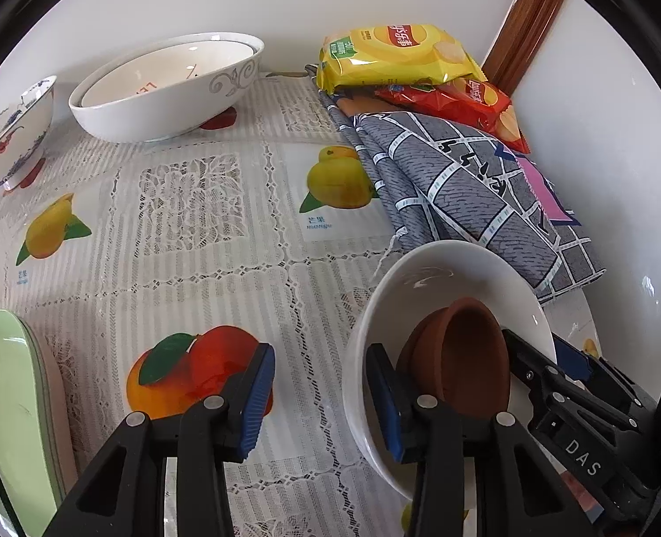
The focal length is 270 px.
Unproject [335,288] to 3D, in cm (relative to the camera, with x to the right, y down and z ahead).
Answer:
(0.3, 1.2, 16.0)

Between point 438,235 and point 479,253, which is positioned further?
point 438,235

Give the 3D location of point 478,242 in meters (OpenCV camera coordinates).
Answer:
(0.084, -0.015, 0.137)

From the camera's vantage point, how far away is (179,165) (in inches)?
6.87

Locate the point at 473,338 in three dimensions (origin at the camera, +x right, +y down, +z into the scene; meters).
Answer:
(0.072, 0.034, 0.118)

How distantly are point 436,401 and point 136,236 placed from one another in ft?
0.619

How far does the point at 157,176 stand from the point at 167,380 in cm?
14.7

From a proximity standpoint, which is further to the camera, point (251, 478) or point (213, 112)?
point (213, 112)

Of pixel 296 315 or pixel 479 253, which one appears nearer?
pixel 479 253

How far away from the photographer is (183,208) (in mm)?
163

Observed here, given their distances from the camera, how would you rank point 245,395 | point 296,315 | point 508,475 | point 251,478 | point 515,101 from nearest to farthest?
point 508,475
point 245,395
point 251,478
point 296,315
point 515,101

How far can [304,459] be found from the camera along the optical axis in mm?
112

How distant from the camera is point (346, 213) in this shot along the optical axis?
0.189 m

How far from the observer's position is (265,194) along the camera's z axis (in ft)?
0.594

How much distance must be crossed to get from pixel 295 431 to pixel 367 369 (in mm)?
58

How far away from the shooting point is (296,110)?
0.803 feet

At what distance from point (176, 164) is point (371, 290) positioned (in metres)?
0.173

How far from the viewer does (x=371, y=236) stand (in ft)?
0.603

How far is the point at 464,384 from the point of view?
115 millimetres

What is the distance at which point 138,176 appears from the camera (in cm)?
16.4

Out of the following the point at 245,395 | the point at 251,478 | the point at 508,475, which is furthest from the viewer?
the point at 251,478

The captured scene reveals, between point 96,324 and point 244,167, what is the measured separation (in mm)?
150

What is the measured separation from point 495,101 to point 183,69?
38.0cm
